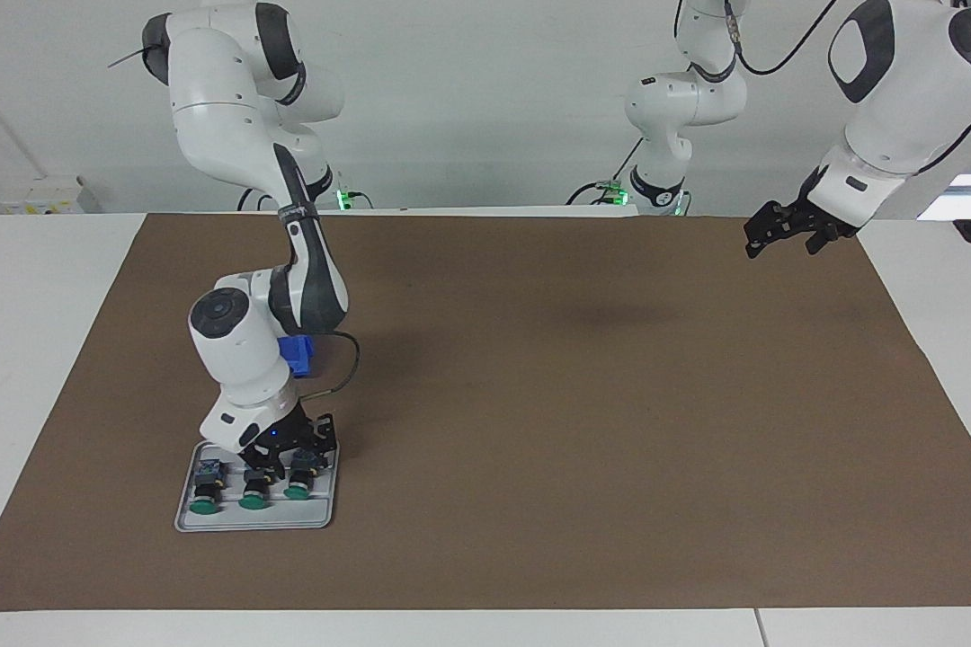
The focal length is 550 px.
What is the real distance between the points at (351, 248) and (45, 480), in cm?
65.8
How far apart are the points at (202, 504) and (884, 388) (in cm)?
118.2
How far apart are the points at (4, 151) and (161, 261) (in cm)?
109.7
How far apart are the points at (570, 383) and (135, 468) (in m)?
0.742
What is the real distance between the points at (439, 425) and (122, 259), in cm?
76.4
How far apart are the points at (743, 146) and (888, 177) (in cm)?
143.5
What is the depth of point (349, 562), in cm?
82.1
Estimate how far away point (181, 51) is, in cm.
68.7
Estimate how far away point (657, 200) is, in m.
1.311
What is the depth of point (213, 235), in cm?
119.6
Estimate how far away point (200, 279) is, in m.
1.123
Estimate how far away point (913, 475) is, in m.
0.915
